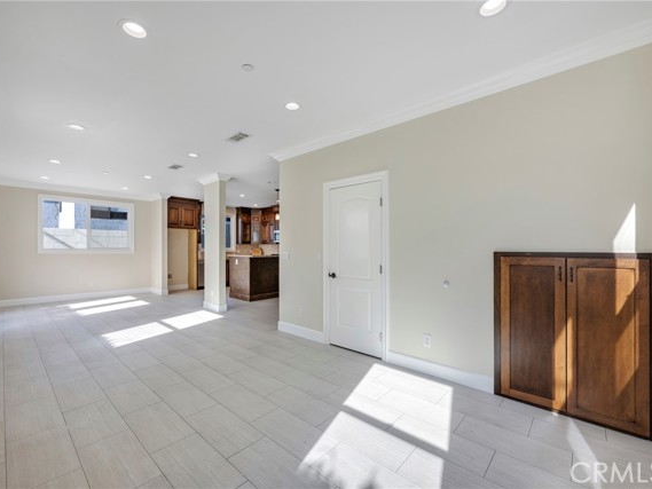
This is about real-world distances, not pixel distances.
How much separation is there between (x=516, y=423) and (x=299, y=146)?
3.77m

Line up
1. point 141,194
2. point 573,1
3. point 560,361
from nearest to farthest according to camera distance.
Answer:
point 573,1 < point 560,361 < point 141,194

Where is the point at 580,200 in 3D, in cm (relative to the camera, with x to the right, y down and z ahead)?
(191, -33, 241)

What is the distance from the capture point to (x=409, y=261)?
3.29 metres

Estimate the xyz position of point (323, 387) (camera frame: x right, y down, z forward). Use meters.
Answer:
(-0.03, 1.32, 2.82)

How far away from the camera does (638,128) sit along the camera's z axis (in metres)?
2.22

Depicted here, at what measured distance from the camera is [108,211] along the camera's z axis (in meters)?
7.59

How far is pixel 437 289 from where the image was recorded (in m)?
3.08

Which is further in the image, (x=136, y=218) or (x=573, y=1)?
(x=136, y=218)

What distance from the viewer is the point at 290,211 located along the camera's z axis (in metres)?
4.58

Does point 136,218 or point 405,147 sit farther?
point 136,218

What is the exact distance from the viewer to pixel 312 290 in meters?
4.29

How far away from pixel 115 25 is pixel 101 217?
7.04 meters

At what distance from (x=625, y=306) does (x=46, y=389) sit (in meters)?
4.70

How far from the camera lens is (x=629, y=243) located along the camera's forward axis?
223 centimetres

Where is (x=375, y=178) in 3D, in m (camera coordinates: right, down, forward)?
(0.56, -0.77, 3.57)

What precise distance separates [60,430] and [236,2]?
121 inches

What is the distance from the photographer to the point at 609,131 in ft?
7.58

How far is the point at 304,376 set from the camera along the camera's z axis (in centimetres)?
306

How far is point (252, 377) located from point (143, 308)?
4324 millimetres

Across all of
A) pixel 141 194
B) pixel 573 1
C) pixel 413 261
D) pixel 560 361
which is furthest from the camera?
pixel 141 194

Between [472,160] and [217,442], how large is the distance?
307cm

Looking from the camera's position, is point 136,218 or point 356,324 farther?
point 136,218
